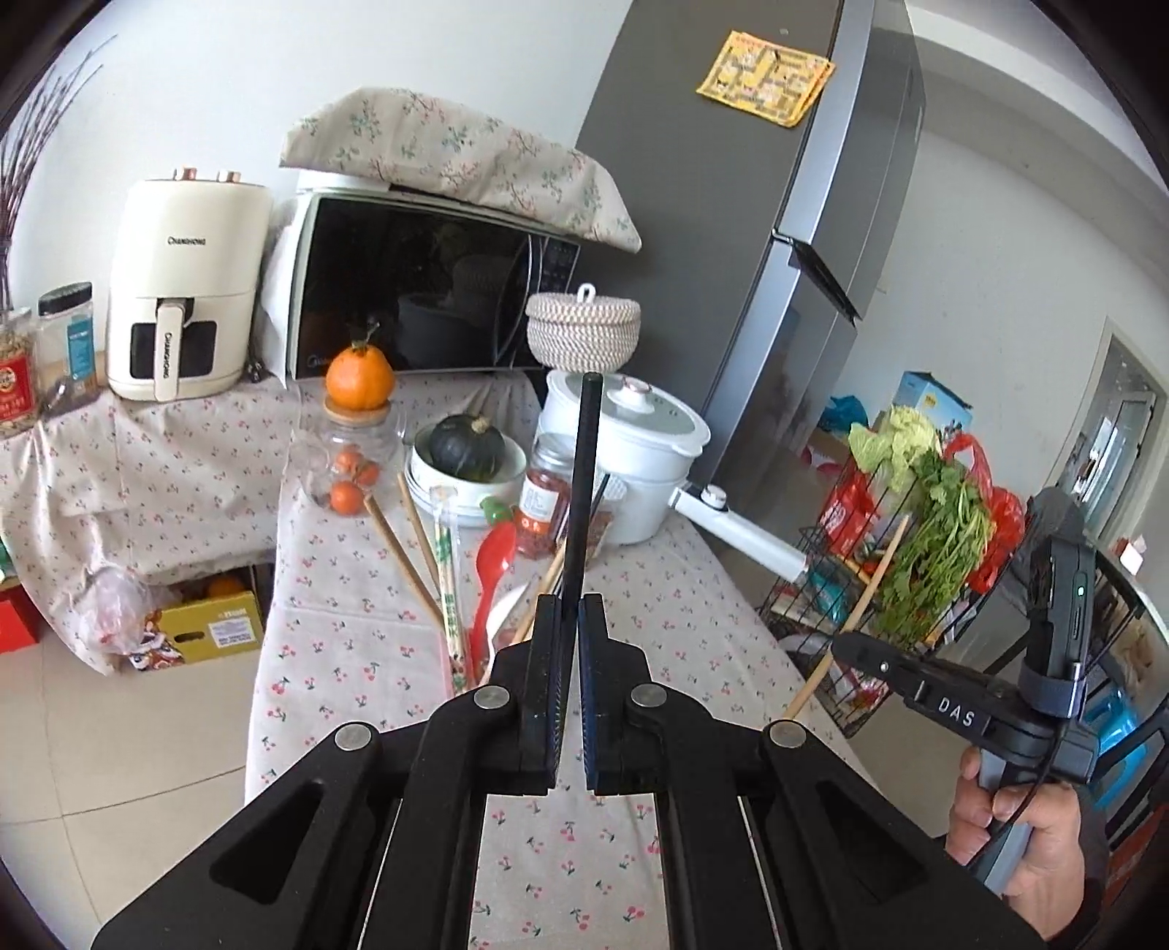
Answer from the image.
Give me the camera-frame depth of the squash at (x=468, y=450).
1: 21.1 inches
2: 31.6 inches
1
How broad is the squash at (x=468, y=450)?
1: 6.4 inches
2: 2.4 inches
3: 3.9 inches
3
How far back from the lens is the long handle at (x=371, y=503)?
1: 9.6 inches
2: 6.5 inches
1
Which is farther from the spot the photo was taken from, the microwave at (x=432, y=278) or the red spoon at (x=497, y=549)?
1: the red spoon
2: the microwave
2
